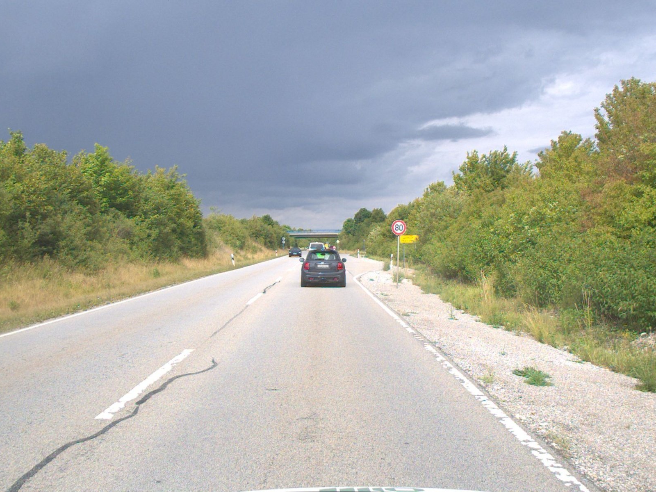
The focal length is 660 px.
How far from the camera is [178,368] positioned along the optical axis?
8433 mm

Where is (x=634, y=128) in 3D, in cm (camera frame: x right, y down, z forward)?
(858, -314, 1839)

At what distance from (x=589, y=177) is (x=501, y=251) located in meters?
4.13

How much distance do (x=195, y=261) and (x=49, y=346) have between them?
40.8 m

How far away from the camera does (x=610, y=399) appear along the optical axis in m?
7.21

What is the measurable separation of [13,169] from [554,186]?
1958 cm

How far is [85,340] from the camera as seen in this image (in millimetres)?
11119

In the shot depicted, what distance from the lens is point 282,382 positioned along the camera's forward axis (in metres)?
7.57

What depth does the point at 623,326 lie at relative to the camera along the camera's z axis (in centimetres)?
1213

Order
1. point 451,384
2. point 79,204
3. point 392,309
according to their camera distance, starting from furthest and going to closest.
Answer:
point 79,204, point 392,309, point 451,384

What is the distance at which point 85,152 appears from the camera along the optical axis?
32.1m

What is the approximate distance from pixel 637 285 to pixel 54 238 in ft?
74.4

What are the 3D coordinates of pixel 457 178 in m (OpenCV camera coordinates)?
(10.57, -5.27, 53.91)

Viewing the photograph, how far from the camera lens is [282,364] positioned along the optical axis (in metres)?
8.73

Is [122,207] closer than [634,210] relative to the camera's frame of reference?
No

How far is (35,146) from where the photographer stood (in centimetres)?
3097

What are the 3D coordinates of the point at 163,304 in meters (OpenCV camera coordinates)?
(-4.42, 1.51, 17.85)

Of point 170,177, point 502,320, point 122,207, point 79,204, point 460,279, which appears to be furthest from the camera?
point 170,177

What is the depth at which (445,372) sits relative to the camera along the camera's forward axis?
26.4 feet

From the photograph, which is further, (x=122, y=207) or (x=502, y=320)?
(x=122, y=207)

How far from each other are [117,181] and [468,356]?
33197 millimetres

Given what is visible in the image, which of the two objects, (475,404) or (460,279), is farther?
(460,279)

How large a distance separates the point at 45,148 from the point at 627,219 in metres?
25.7
